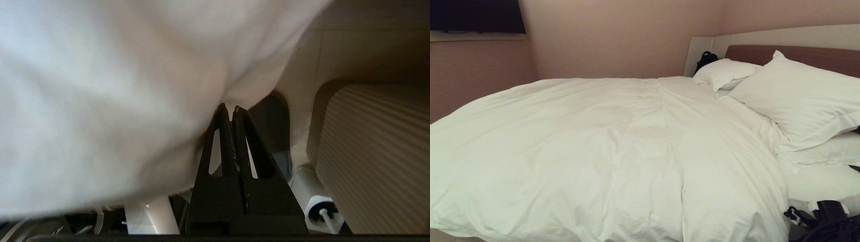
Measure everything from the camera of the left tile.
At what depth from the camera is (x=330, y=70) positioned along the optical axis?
0.59m

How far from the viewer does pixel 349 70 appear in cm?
58.6

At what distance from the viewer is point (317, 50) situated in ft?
1.86

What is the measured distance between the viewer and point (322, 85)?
601 mm

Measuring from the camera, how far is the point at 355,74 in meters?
0.59

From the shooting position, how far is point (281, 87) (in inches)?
24.18

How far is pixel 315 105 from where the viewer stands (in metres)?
0.61

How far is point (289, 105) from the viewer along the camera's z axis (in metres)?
0.63

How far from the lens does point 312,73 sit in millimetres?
584
